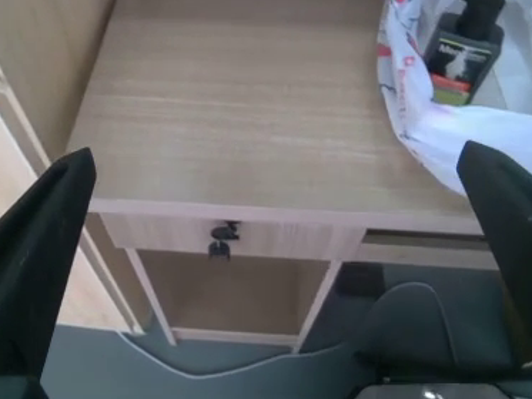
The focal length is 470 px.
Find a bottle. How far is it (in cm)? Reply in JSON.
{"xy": [464, 46], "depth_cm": 45.2}
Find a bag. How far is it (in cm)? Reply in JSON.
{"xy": [521, 116], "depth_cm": 39.4}
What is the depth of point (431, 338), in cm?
108.9
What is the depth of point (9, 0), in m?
0.405
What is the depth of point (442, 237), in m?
0.544
